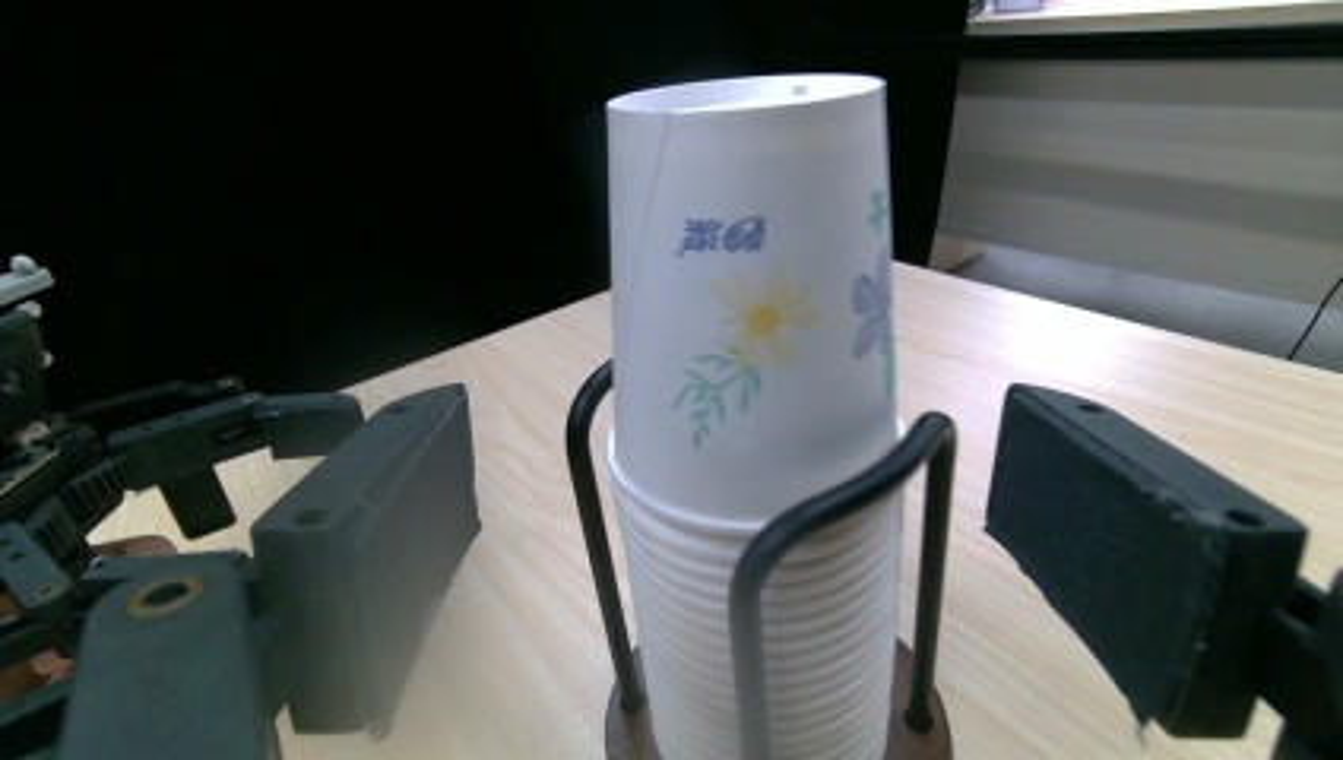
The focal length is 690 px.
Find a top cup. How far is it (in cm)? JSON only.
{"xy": [752, 356], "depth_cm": 12.7}
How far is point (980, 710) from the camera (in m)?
0.22
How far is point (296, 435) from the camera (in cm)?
25.1
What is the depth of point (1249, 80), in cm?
114.2
